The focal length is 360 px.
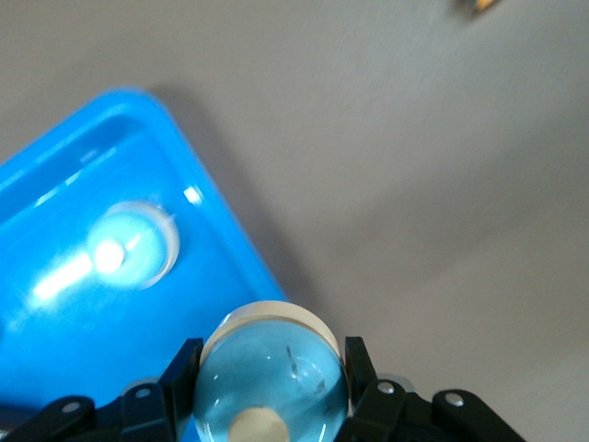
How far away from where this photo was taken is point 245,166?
0.262 meters

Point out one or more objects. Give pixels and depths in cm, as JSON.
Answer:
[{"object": "pale blue round bell", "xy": [272, 373], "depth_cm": 12.0}]

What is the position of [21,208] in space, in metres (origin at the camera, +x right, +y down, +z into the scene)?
(-0.208, -0.011, 0.267)

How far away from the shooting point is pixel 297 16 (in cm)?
24.1

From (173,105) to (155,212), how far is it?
0.078 m

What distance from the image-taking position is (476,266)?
267 millimetres

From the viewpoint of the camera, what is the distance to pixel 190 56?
25.0 cm

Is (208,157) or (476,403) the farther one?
(208,157)

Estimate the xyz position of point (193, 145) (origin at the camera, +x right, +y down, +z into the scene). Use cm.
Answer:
(-7.6, -5.6, 26.1)

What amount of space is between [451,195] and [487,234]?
40 mm

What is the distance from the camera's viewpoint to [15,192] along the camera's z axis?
0.246 m

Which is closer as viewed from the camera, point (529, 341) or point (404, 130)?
point (404, 130)

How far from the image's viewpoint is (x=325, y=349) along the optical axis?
0.131 meters

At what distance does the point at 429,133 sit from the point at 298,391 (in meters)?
0.201

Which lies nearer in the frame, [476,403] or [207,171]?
[476,403]

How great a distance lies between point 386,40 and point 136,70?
0.177 metres

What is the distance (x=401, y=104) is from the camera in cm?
24.8

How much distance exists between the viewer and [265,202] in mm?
266
